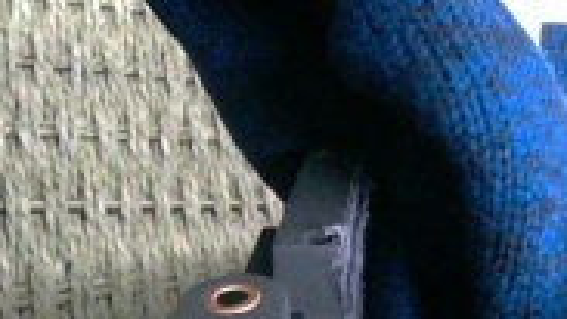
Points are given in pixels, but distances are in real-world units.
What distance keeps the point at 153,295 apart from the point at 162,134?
0.057 metres

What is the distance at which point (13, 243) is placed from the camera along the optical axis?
21.4 cm

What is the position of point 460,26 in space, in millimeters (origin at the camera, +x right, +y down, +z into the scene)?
(20, -15, 75)

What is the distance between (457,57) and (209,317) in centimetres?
3.9

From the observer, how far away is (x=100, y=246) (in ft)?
0.737

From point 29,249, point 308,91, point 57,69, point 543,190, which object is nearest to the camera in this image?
point 543,190

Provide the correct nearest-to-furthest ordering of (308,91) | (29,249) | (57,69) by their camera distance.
(308,91) → (29,249) → (57,69)

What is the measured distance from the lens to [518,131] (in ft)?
0.241

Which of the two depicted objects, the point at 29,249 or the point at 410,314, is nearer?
the point at 410,314

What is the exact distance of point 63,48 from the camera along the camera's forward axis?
0.244m

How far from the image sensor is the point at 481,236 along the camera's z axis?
0.247ft

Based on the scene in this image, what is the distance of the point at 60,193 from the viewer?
225mm

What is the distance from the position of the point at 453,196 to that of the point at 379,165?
1.6cm

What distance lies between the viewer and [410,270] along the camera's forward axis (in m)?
0.086

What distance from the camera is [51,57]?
0.790 feet

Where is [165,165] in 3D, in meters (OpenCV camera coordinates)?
(-0.039, 0.002, 0.245)

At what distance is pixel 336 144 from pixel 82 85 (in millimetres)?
161

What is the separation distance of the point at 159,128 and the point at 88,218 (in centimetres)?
4.1

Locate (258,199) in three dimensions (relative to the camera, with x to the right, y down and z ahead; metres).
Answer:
(-0.008, 0.015, 0.256)

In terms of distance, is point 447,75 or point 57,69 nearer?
point 447,75

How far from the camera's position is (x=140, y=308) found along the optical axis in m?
0.223

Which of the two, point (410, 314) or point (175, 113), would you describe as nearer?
point (410, 314)
